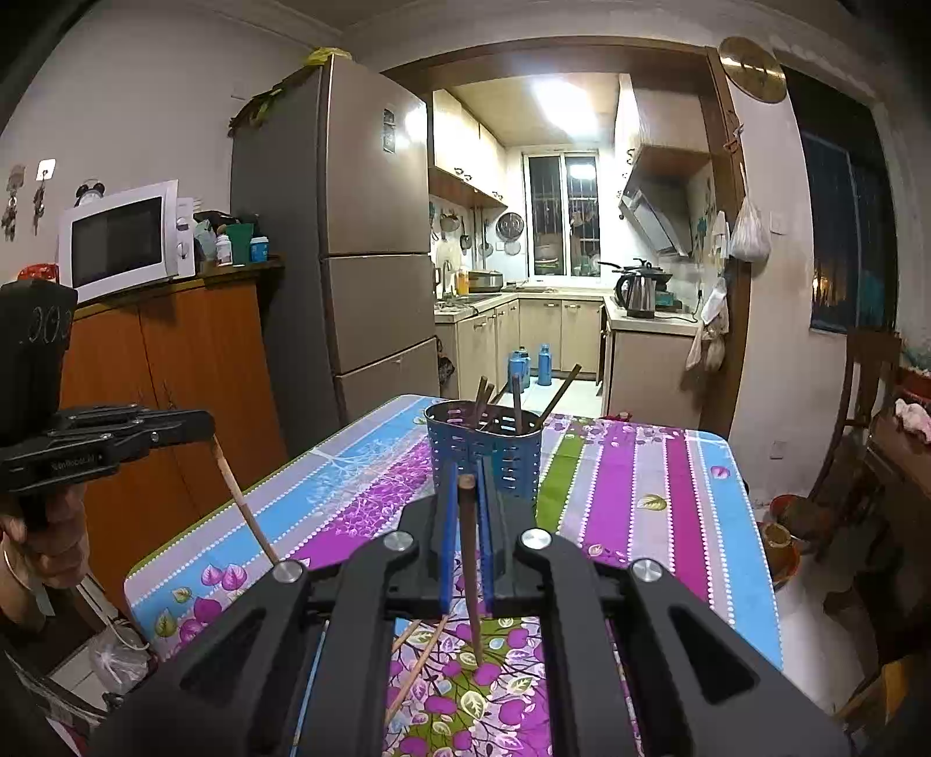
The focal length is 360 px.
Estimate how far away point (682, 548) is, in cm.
35.9
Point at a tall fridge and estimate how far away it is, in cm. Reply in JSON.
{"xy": [331, 174], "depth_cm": 83.9}
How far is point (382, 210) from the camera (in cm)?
106.9
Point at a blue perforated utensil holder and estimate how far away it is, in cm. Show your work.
Location: (454, 440)
Edge pixels: (429, 439), (540, 457)
Span in pixels = sqrt((540 - 429)^2 + (457 - 439)^2) = 112 px
Physical span: about 13.8 cm
Distance from the camera = focal length * physical span / span in pixels = 360 * 13.8 / 112 = 44.4 cm
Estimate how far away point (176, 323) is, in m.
0.70
